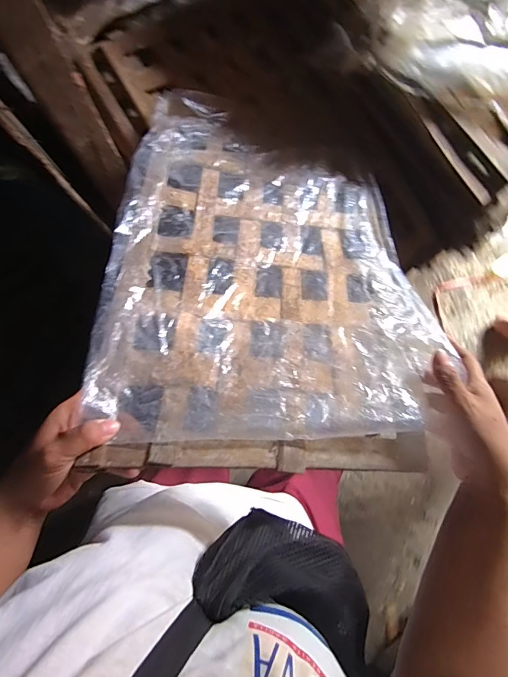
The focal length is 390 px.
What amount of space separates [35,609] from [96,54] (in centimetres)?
75.1

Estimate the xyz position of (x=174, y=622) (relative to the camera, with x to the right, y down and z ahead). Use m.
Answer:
(-0.052, 0.186, 0.263)

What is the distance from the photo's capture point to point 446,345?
0.402 m

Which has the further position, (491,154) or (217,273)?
(491,154)

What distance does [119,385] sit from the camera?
37.6 centimetres

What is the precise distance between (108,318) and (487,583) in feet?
1.378

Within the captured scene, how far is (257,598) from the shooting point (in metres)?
0.289

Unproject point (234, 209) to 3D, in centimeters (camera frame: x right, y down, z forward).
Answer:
(-2.7, -17.6, 52.7)

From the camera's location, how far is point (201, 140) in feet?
1.900

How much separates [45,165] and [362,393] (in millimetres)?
462

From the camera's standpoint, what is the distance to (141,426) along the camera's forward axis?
1.198 ft

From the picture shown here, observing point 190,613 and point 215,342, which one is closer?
point 190,613

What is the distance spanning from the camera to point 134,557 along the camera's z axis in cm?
30.1

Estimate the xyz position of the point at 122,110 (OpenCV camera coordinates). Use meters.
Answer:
(-0.213, -0.370, 0.627)

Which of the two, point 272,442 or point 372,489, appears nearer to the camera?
point 272,442

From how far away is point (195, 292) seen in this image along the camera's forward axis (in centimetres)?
45.0

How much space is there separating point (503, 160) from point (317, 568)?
0.584 m

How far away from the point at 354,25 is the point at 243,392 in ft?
1.748

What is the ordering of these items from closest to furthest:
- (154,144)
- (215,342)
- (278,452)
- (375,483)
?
1. (278,452)
2. (215,342)
3. (154,144)
4. (375,483)

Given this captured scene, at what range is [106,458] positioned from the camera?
1.134ft

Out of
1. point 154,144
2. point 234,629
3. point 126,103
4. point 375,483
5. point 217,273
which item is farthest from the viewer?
point 375,483

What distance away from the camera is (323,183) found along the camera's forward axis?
56.8 centimetres

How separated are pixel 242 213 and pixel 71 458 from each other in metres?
0.360
